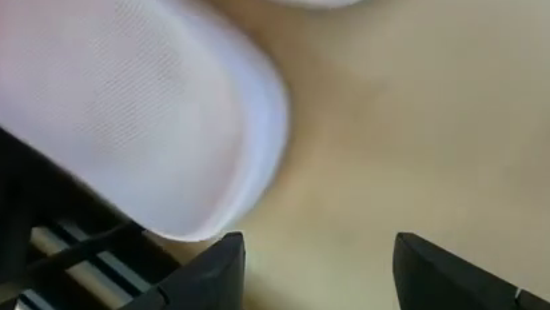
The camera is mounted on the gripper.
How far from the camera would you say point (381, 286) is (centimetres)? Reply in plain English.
The camera is separated from point (381, 286) by 15.2 centimeters.
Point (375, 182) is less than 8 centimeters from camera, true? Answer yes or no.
No.
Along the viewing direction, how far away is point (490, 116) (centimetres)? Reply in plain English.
Relative to the camera, point (490, 116) sits at a depth of 12.6 centimeters.
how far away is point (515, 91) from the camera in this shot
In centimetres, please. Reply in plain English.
In this image, the depth of point (515, 91) is roughly 12.2 centimeters.
